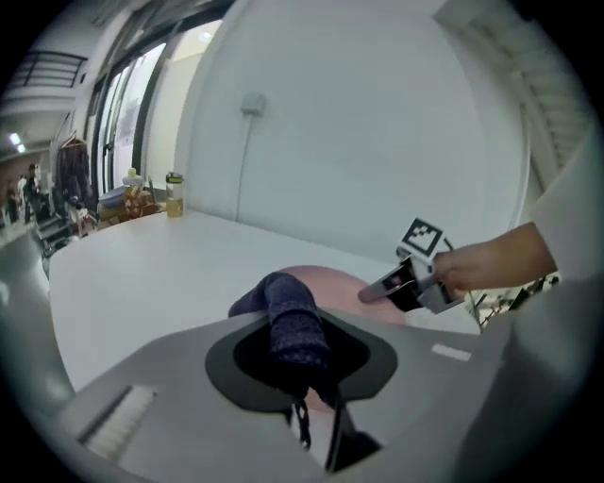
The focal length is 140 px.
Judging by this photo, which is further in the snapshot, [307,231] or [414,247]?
[307,231]

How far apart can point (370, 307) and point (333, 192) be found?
443mm

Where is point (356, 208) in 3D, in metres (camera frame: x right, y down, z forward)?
(0.237, -0.130, 0.562)

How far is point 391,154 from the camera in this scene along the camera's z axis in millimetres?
469

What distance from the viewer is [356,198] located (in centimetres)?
54.9

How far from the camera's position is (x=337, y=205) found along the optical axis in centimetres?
56.7

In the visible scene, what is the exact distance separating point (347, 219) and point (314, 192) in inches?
7.03

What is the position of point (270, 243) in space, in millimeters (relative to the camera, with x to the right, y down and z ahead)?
(-97, 16, 468)

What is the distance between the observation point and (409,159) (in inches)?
18.32

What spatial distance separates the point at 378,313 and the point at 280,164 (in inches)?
22.67

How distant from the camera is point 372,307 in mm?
241

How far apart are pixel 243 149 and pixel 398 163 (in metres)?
0.643

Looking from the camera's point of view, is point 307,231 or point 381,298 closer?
point 381,298

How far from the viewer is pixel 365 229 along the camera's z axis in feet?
1.933

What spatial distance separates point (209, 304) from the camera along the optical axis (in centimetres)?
19.9

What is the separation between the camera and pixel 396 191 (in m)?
0.521

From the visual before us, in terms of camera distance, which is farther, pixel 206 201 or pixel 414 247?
pixel 206 201
